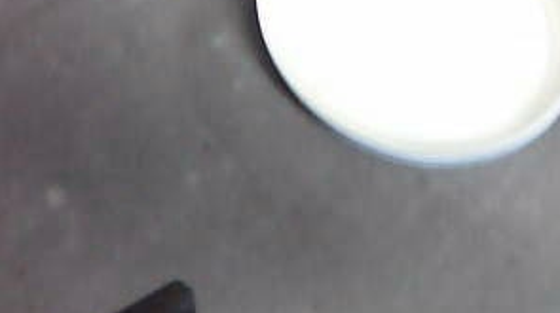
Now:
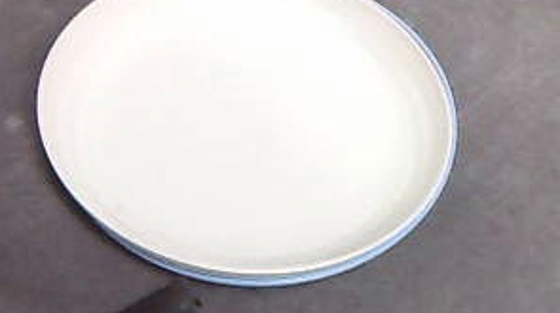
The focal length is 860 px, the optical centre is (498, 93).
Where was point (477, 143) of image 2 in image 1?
[493, 171]
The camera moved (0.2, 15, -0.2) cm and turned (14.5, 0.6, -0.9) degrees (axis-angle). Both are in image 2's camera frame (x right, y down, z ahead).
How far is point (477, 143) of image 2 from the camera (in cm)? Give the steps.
Same point in image 1: (493, 171)
Lens distortion: small
Without the rotation = (493, 171) rotated by (-14.5, -0.6, 0.9) degrees = (480, 400)
Shift in y = 400 - 143 = 257 px
Pixels from centre = 400 - 93 = 307 px
Depth = (focal length * move down - pixels from centre * move ahead) / shift = (860 * 15 - 307 * (-0.2)) / 257 = (12900 - (-61.4)) / 257 = 12961.4 / 257 = 50.4 cm
